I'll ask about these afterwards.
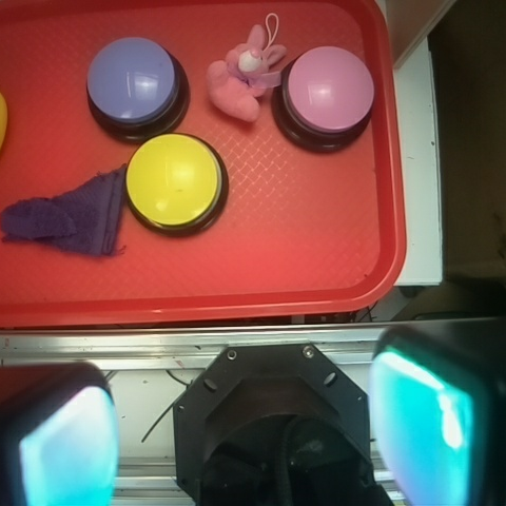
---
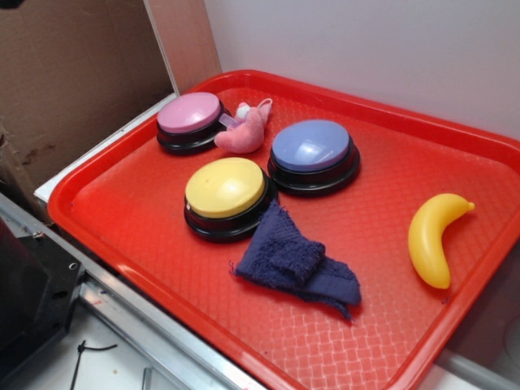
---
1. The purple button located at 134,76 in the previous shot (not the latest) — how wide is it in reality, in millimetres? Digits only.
69
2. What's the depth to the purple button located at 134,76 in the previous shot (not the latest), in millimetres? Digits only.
259
